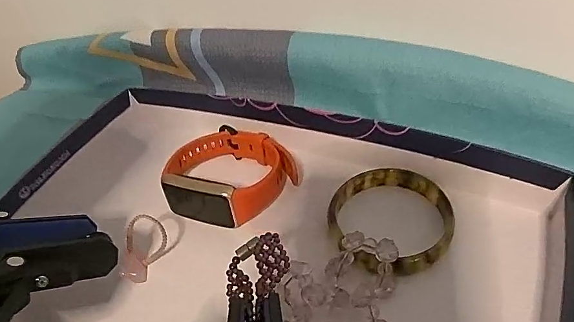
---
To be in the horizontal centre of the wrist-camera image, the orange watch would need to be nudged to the right.
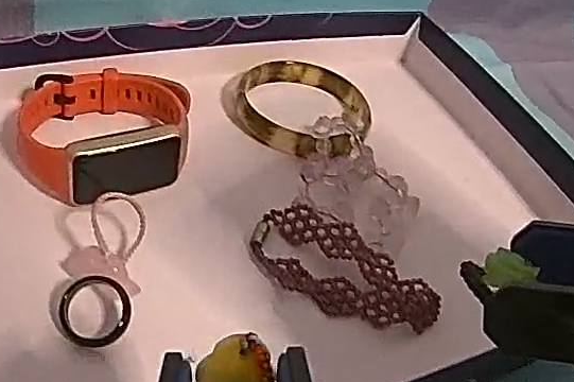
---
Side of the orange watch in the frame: left.
